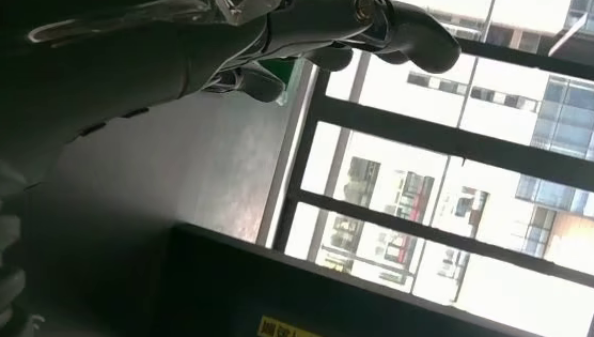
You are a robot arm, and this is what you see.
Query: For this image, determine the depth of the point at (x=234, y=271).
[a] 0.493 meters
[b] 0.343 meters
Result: a
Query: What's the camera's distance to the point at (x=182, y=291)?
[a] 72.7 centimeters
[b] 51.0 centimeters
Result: b
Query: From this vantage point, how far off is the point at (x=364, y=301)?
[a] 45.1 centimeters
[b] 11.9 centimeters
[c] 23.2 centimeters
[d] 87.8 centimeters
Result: a
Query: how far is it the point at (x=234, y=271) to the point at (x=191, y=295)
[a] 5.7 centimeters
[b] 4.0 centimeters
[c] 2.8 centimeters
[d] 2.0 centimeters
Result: a
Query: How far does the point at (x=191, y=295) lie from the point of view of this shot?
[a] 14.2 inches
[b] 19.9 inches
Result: b
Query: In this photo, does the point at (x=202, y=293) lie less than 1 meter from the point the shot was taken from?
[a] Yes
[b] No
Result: a
